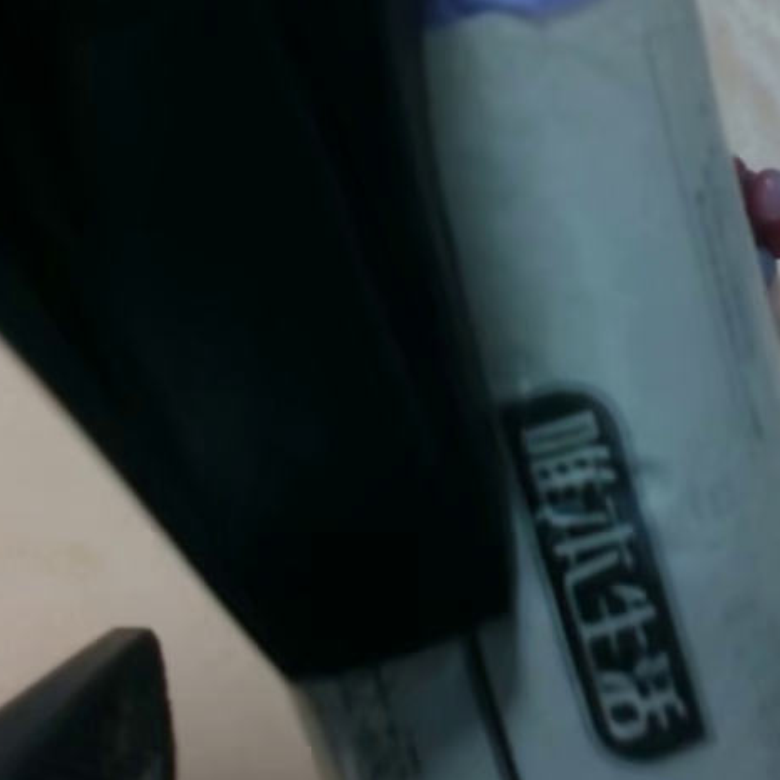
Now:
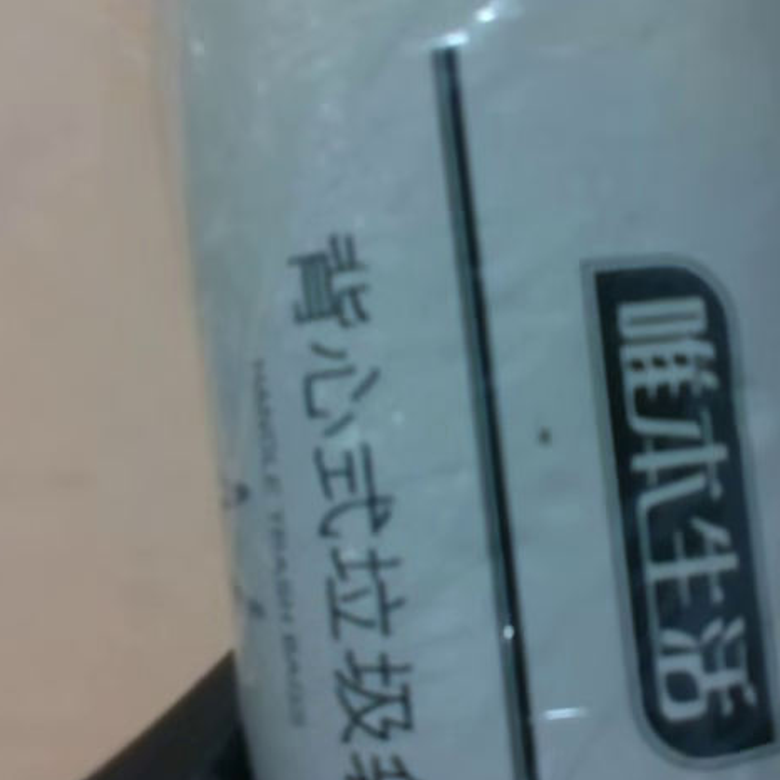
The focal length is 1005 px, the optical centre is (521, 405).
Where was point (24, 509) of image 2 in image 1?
[24, 554]
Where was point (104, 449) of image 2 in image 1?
[112, 514]
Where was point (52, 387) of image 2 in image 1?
[78, 448]
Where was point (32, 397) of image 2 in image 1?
[57, 453]
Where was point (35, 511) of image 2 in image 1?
[35, 558]
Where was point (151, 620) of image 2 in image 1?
hidden
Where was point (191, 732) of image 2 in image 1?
on the gripper
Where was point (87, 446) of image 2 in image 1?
[98, 508]
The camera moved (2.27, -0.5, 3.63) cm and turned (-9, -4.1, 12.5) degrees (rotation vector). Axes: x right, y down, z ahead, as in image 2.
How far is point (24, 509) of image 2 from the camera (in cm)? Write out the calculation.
In image 1: (24, 554)
Lens distortion: small
Without the rotation = (24, 554) rotated by (9, 4.1, -12.5) degrees = (143, 485)
Disparity in x = 143 − 24 = 119 px
Pixels from centre = 143 − 521 = -378 px
Depth = (focal length × move right − pixels from centre × move ahead) / disparity = (1005 × 2.27 − (-378) × 3.63) / 119 = (2281.35 − (-1372.14)) / 119 = 3653.49 / 119 = 30.7 cm
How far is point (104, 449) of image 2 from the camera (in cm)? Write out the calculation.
In image 1: (112, 514)
Lens distortion: small
Without the rotation = (112, 514) rotated by (9, 4.1, -12.5) degrees = (212, 431)
Disparity in x = 212 − 104 = 108 px
Pixels from centre = 212 − 521 = -309 px
Depth = (focal length × move right − pixels from centre × move ahead) / disparity = (1005 × 2.27 − (-309) × 3.63) / 108 = (2281.35 − (-1121.67)) / 108 = 3403.02 / 108 = 31.5 cm
